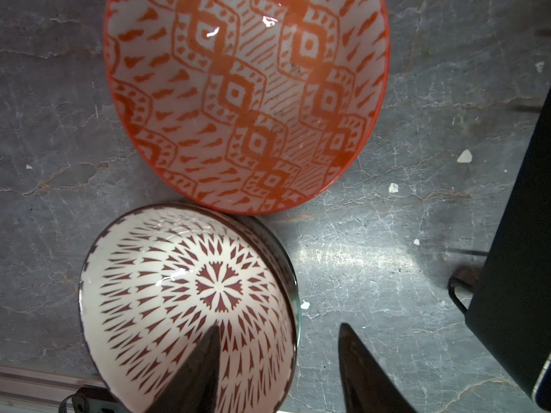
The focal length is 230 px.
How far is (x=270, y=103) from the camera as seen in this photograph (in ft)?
0.466

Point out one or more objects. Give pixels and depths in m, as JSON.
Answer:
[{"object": "dark-patterned bowl", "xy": [187, 304], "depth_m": 0.159}, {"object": "table", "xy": [398, 107], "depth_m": 0.154}]

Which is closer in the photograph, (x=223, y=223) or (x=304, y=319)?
(x=223, y=223)

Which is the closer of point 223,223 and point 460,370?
point 223,223

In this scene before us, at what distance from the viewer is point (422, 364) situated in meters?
0.200

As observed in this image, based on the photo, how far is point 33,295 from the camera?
24.7 centimetres

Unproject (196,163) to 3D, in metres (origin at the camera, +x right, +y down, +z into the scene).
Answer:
(-0.043, -0.022, 0.128)

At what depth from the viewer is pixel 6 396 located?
29.8 centimetres

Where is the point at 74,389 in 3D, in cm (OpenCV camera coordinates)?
(-23.4, 19.9, 27.5)

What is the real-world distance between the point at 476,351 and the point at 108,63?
0.996 ft

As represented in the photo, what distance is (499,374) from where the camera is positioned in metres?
0.191

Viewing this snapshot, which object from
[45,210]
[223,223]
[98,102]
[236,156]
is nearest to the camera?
[223,223]

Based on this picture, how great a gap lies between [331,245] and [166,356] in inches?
5.24

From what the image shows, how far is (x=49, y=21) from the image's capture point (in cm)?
17.4

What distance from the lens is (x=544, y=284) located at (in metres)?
0.111

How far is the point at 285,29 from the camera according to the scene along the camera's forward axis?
0.411ft

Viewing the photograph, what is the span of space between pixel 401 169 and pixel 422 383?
7.09 inches

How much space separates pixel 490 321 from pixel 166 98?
0.727ft
